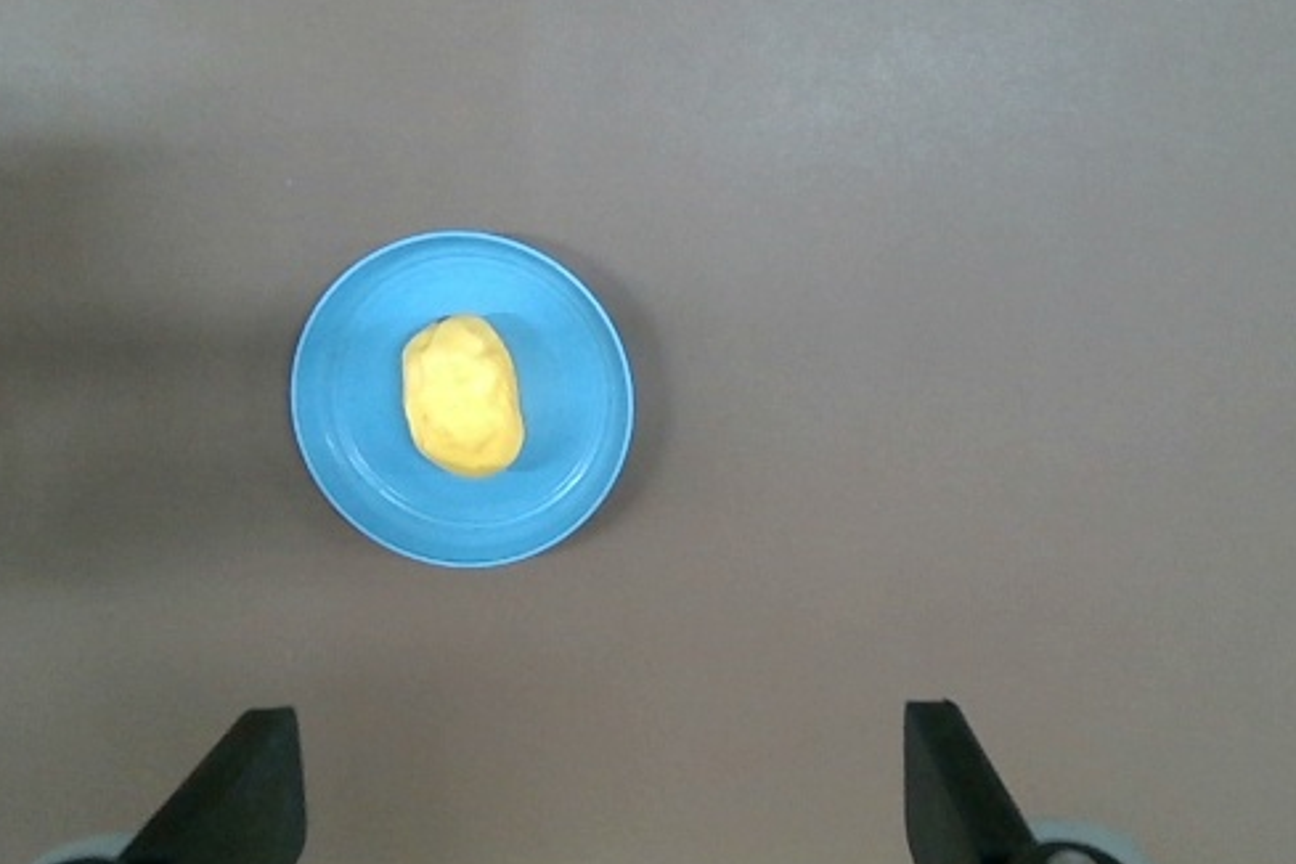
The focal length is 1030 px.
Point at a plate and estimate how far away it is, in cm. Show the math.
Location: (438, 518)
Opposite edges: (292, 398), (632, 398)
Apparent size = 632 − 292 = 340 px
True size ≈ 19.6 cm
Distance from the camera = focal length × true size / apparent size = 1030 × 19.6 / 340 = 59.4 cm
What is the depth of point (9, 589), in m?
0.638
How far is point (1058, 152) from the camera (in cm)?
57.8
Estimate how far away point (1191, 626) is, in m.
0.625
